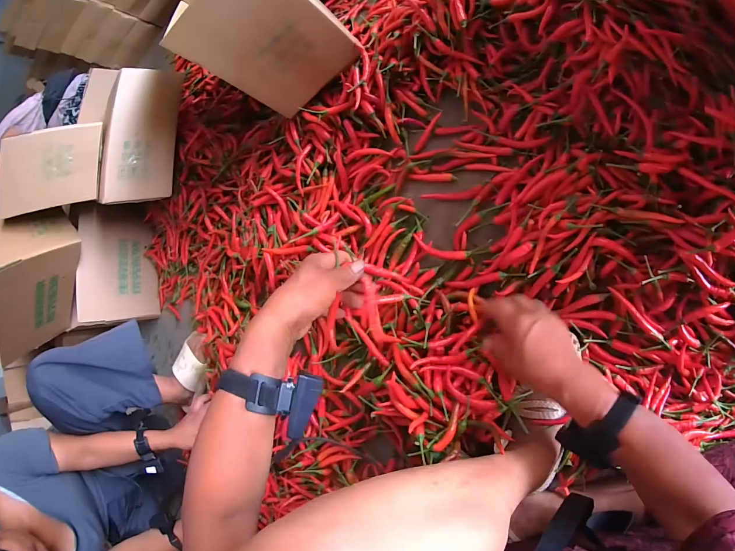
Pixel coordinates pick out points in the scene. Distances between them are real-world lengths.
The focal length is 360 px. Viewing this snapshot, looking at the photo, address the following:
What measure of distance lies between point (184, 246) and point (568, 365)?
817 millimetres

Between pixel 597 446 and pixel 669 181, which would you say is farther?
pixel 669 181

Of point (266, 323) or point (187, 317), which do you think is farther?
point (187, 317)

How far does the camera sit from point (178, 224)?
2.605 ft

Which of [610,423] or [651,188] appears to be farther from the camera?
[651,188]

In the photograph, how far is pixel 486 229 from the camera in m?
0.48

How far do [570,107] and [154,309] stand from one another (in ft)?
3.43

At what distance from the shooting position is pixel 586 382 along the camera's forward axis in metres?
0.28

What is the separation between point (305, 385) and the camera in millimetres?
347

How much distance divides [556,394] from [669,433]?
4.74 inches

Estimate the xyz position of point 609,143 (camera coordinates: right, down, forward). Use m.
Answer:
(0.285, -0.173, 0.349)

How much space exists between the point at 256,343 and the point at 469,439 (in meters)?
0.32

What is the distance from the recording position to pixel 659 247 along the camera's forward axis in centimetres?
33.0

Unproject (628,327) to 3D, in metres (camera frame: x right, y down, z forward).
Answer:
(0.322, 0.062, 0.361)

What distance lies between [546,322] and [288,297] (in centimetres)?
25.7

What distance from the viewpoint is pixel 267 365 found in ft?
1.07

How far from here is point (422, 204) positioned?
526 millimetres

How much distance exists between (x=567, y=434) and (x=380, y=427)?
0.30 meters

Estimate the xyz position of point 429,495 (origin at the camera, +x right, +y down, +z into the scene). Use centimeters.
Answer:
(3.5, 14.9, 20.9)

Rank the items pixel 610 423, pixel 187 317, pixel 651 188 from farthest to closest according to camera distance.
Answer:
1. pixel 187 317
2. pixel 651 188
3. pixel 610 423

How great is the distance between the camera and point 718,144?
225mm

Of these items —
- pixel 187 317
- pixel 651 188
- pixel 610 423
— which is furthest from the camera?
pixel 187 317

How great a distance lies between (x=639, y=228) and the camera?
33.9 centimetres
